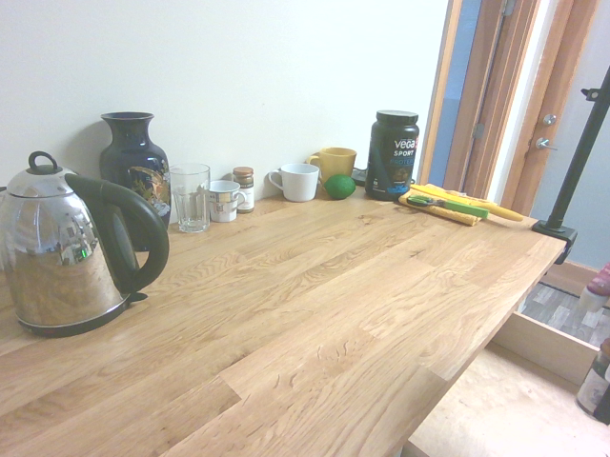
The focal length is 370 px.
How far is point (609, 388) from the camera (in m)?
0.448
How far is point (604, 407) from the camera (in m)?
0.461
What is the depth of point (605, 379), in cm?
39.3
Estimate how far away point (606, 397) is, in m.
0.455
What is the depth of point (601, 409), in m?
0.466
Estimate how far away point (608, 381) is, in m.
0.390
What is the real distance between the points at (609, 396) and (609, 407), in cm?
1.6
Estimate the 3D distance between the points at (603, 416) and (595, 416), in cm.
1.1
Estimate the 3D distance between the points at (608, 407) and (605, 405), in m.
0.003
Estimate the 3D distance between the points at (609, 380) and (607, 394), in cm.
9.1
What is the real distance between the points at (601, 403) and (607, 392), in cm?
2.1
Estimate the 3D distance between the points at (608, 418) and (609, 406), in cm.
2.1
